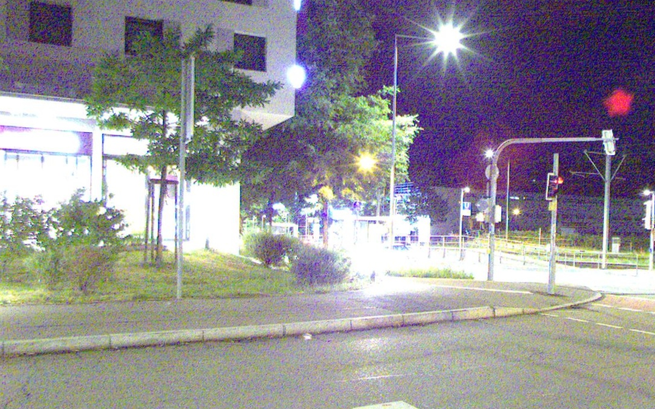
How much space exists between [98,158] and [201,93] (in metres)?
7.13

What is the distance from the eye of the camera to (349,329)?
813 cm

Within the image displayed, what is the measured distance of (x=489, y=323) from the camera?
909 centimetres

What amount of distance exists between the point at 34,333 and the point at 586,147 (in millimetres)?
36627

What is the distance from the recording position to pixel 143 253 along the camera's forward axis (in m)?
15.1

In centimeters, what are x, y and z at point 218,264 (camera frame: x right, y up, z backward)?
(-279, -150, -1541)

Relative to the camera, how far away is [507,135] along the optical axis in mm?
22295

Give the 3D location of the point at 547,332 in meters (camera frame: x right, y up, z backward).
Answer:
(3.22, -1.80, -8.43)

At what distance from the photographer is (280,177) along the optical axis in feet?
123

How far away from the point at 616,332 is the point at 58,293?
8.36m

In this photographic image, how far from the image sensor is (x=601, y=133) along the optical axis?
81.4 ft

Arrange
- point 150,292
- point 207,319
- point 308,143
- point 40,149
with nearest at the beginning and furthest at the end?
point 207,319
point 150,292
point 40,149
point 308,143

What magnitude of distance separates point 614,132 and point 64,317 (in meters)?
23.3

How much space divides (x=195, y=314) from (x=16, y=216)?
514 centimetres

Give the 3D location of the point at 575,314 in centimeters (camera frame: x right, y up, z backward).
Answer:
(442, -189, -1024)

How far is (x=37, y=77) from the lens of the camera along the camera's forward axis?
19.5 meters

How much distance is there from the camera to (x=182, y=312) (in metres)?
8.24

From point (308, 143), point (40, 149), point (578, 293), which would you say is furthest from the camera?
point (308, 143)

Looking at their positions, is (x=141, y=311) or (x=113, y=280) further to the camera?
(x=113, y=280)

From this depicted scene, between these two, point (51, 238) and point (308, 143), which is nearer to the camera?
point (51, 238)

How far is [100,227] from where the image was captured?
1146cm

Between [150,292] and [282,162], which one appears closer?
[150,292]

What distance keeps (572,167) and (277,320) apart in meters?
33.0
